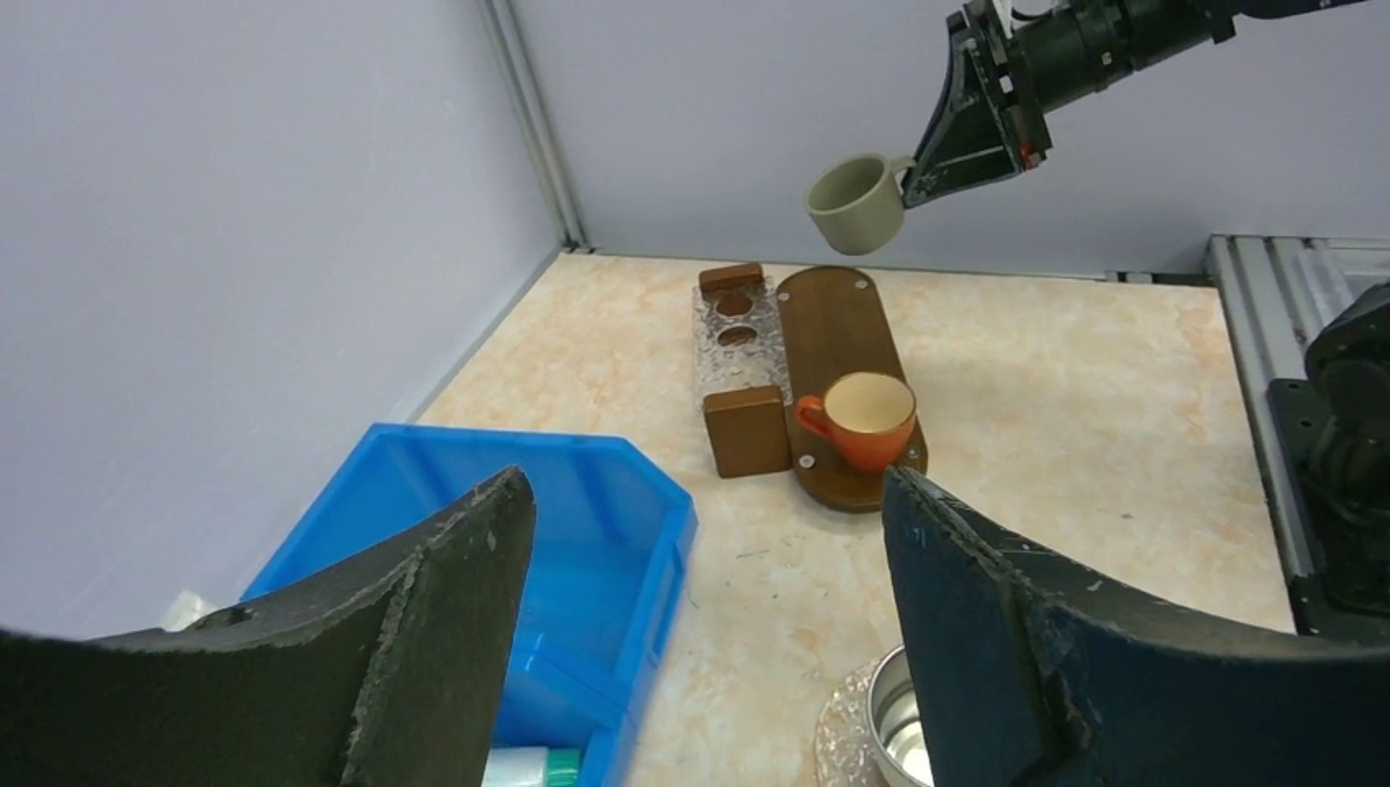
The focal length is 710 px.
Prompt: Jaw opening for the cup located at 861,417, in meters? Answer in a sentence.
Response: From the image, the width of the cup located at 861,417 is estimated at 0.067 m.

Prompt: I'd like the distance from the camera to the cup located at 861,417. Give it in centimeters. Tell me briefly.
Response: The cup located at 861,417 sits 48.6 cm from the camera.

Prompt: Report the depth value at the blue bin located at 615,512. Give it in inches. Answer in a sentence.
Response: In this image, the depth of the blue bin located at 615,512 is roughly 20.0 in.

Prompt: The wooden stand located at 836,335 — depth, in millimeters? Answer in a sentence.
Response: The wooden stand located at 836,335 sits 641 mm from the camera.

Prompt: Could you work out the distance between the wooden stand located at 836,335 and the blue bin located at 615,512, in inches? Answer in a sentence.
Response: The direct distance between the wooden stand located at 836,335 and the blue bin located at 615,512 works out to 10.4 in.

